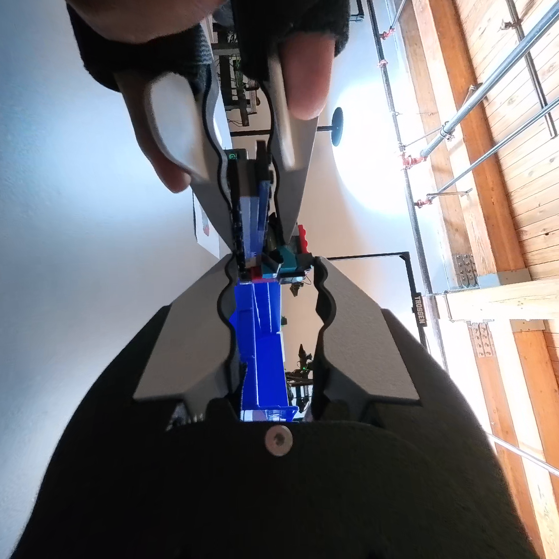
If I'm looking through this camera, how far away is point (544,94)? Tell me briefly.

Roughly 2.08 metres.

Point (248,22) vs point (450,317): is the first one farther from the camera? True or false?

False.

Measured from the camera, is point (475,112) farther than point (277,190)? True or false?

True.

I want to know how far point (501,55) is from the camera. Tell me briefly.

Depth: 2.40 metres.

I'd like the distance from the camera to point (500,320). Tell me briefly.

2.32 metres, roughly.

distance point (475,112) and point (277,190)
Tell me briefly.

About 3.76 metres.

